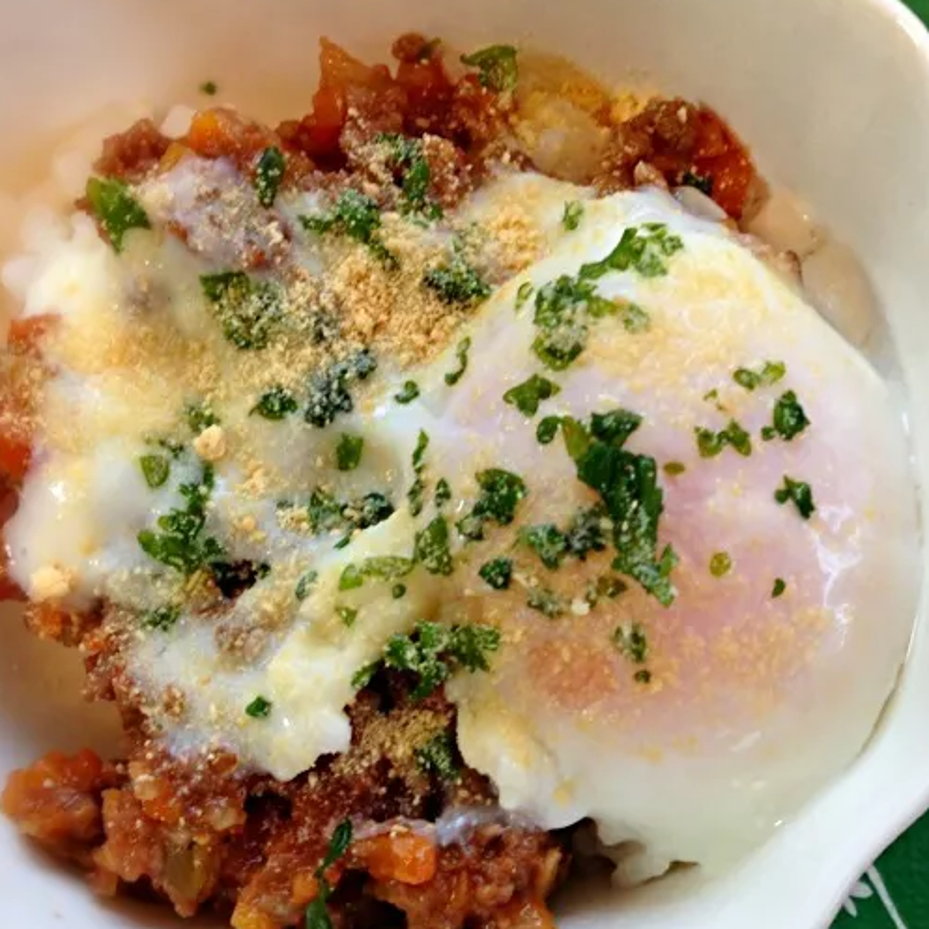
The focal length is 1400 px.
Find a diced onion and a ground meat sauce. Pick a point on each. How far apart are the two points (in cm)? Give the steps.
Diced onion: pixel (840, 290), depth ≈ 20.1 cm
Ground meat sauce: pixel (380, 774), depth ≈ 17.8 cm
Gap in the image plane ≈ 9.0 cm
Depth gap = 20.1 - 17.8 = 2.3 cm
Distance = √(gap in the image plane² + depth gap²) = √(9.0² + 2.3²) = 9.3 cm
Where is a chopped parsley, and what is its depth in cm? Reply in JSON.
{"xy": [625, 500], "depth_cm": 17.4}
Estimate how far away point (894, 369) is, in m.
0.195
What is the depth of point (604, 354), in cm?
17.9
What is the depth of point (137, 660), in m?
0.179
